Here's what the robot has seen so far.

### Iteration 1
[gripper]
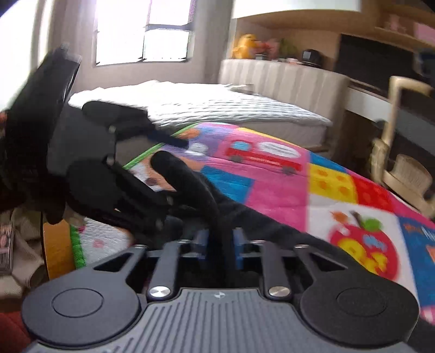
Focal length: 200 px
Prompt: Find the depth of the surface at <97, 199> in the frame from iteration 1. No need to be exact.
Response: 13 centimetres.

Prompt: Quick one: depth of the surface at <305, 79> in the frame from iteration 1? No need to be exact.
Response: 120 centimetres.


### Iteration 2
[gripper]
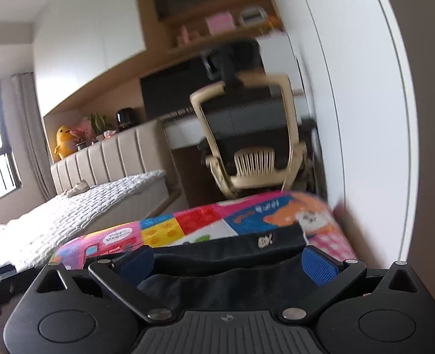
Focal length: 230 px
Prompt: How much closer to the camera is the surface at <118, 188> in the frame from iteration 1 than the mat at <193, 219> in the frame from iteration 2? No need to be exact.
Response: 39 centimetres.

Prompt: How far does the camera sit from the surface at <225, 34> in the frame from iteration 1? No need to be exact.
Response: 230 centimetres.


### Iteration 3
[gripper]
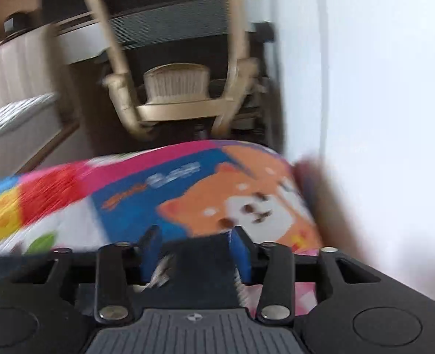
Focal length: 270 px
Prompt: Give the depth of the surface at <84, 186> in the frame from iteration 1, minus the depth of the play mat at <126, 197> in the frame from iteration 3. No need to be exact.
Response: -16 centimetres.

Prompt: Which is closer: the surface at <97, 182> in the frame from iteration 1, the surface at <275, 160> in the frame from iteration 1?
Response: The surface at <97, 182> in the frame from iteration 1.

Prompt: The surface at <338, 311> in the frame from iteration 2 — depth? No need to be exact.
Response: 5 centimetres.

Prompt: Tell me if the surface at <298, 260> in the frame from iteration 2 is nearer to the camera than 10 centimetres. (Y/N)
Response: N.

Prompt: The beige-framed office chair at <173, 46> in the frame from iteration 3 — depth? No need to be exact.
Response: 77 centimetres.

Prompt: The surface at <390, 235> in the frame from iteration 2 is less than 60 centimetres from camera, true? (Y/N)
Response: Y.

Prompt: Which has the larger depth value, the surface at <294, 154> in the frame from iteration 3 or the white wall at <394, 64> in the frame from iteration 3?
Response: The surface at <294, 154> in the frame from iteration 3.

